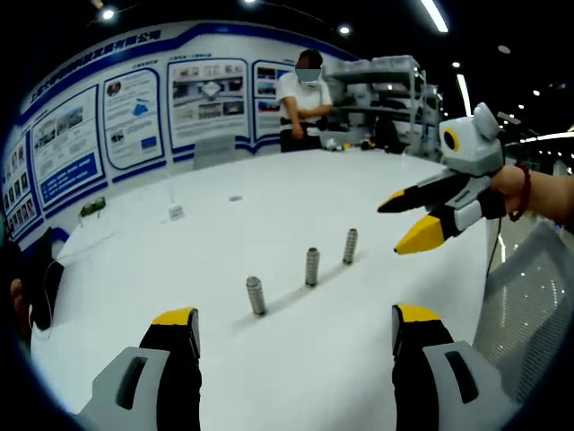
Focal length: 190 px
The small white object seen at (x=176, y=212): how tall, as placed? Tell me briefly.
It stands 0.038 metres high.
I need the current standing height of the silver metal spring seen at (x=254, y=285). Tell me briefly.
Its top is 0.057 metres up.
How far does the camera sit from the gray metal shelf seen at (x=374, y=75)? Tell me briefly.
Around 1.909 metres.
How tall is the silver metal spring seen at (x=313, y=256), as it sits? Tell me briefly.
I'd say 0.056 metres.
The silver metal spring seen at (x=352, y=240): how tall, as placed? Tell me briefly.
I'd say 0.053 metres.
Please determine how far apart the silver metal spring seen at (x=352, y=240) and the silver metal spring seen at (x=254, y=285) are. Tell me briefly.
I'd say 0.156 metres.
